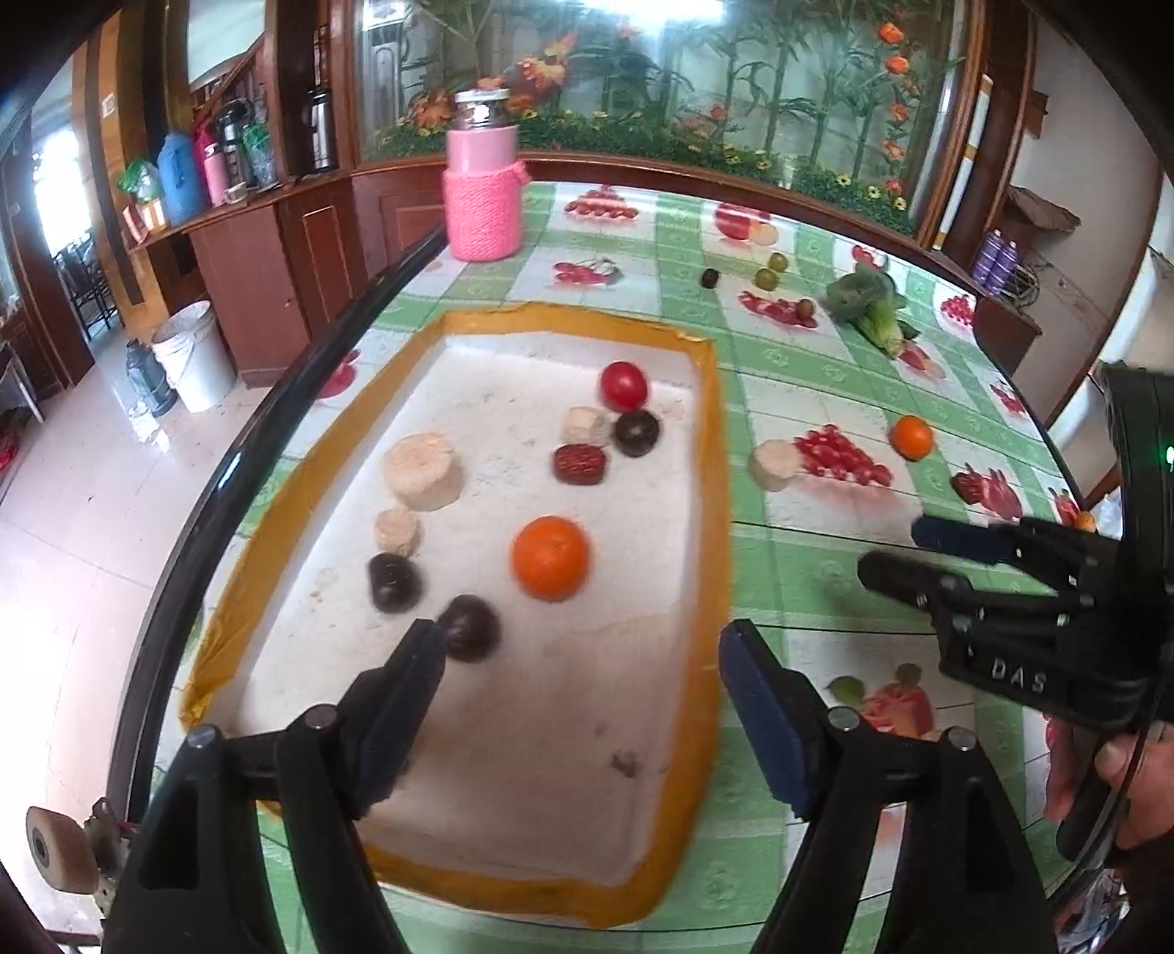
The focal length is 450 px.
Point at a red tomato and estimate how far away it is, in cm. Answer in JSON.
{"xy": [621, 382], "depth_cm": 25.7}
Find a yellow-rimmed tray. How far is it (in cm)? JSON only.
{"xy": [519, 806], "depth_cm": 14.0}
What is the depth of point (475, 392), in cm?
27.5
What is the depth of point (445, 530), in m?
0.214
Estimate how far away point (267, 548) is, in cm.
16.5
